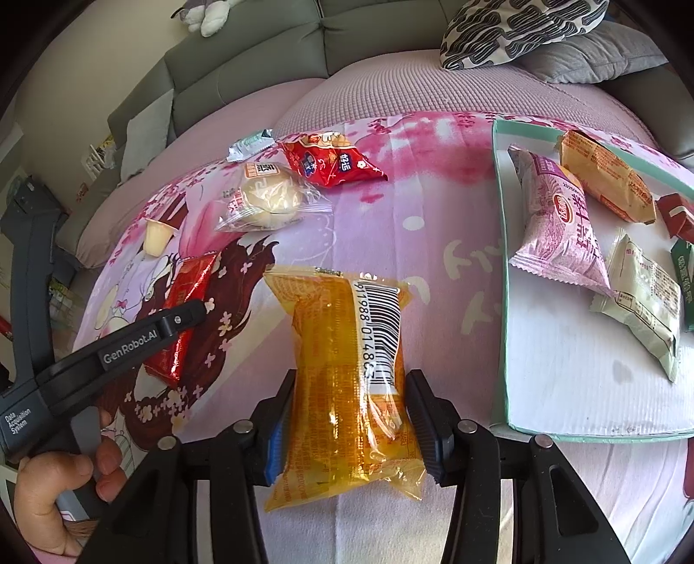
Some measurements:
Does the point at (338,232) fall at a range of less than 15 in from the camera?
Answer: yes
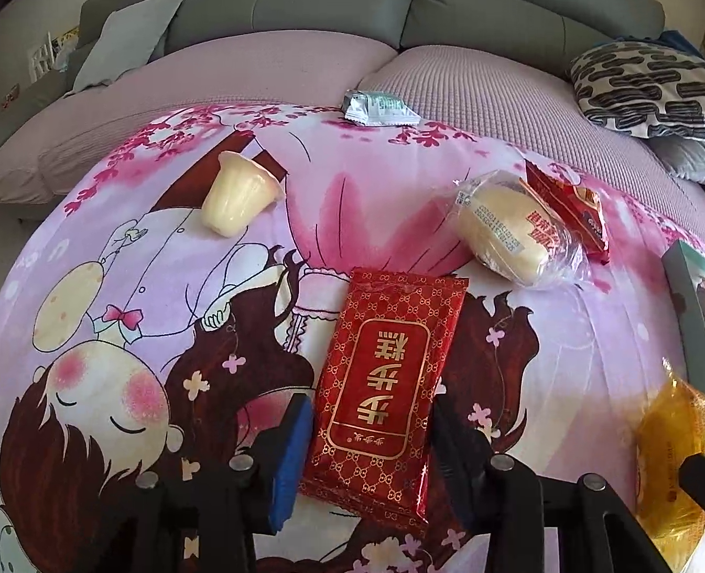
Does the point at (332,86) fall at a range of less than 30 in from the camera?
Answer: yes
